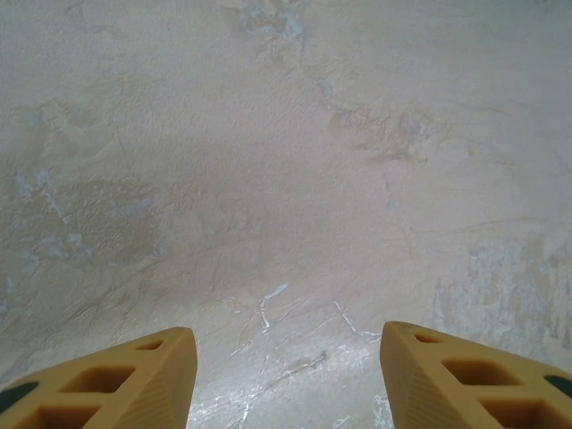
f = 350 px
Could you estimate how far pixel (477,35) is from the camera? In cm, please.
28.9
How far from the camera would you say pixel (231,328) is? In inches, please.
7.3
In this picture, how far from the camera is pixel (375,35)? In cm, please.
24.8
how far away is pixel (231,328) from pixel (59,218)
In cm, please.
10.0
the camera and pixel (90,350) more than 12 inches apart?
no
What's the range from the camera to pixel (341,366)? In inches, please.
8.1
